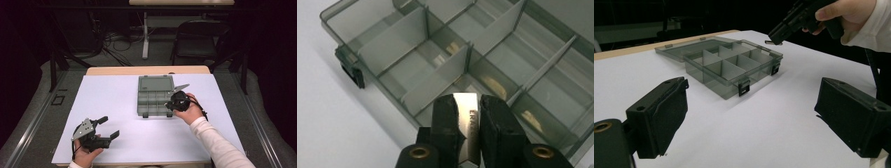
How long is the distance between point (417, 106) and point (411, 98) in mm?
18

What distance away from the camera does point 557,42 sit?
21.4cm

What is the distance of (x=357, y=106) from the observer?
0.644 feet

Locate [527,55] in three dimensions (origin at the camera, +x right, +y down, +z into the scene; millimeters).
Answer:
(73, -25, 218)

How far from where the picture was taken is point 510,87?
0.557 ft

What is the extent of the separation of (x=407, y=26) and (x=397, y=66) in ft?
0.13

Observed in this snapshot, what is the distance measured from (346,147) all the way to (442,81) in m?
0.09

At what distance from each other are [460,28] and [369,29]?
85 millimetres

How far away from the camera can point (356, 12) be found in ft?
0.67

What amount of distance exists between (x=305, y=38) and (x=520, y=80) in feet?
0.65

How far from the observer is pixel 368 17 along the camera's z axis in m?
0.22

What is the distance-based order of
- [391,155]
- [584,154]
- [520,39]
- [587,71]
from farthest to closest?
1. [520,39]
2. [587,71]
3. [391,155]
4. [584,154]

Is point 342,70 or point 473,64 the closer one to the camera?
point 473,64

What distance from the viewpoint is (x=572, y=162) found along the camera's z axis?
0.450 ft

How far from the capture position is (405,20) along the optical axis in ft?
0.60

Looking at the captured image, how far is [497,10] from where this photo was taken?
9.47 inches

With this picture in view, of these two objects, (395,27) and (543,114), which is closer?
(543,114)

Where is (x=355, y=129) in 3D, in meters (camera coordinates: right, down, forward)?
(-0.071, 0.036, 0.188)

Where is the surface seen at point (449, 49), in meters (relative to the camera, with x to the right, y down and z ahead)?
(0.003, -0.029, 0.207)

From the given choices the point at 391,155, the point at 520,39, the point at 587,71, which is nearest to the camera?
the point at 391,155

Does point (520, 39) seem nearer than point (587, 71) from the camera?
No

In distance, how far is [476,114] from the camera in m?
0.10

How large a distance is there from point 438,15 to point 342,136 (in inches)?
5.04
